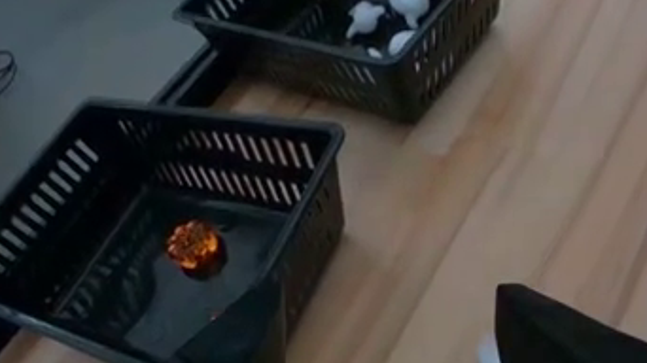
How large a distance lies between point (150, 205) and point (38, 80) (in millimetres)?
2224

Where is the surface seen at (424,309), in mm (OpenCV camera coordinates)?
(39, 49, 233)

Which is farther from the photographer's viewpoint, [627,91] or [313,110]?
[313,110]

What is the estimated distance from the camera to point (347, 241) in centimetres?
26.9

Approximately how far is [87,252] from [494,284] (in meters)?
0.201

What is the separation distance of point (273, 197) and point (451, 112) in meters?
0.095

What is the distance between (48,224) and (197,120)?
3.60 inches

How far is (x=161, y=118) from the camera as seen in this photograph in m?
0.289

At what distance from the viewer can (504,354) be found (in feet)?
0.321

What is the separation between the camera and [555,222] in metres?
0.237

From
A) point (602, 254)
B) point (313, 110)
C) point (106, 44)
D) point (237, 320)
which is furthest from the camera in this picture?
point (106, 44)

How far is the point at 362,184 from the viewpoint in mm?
287

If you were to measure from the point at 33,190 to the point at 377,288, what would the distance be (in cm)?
16.7

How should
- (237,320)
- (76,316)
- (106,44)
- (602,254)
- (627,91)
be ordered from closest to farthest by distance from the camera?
1. (237,320)
2. (602,254)
3. (627,91)
4. (76,316)
5. (106,44)

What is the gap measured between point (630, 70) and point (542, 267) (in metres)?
0.111

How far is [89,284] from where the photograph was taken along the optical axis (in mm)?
304

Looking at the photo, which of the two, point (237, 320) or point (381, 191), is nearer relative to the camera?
point (237, 320)

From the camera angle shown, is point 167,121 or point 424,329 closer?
point 424,329

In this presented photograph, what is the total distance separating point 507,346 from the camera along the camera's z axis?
9.7 cm

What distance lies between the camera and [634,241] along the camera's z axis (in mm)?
219

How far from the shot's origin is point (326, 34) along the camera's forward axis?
1.225ft

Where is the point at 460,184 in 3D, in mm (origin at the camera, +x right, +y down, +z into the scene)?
(60, 1, 266)

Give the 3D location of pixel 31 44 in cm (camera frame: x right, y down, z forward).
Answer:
(-115.2, -54.0, 252.5)
